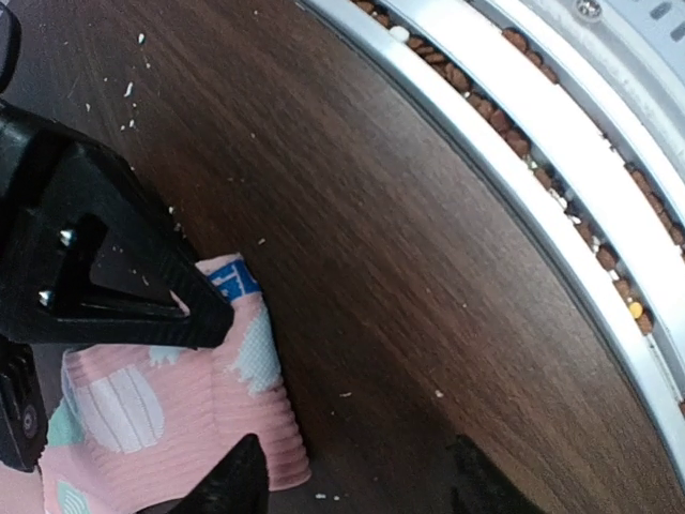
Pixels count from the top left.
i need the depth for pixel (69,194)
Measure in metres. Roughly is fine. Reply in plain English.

Close to 0.08 m.

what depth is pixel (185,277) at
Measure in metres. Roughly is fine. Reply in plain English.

0.11 m, roughly.

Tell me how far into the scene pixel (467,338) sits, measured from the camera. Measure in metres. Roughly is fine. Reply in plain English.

It's 0.11 m away.

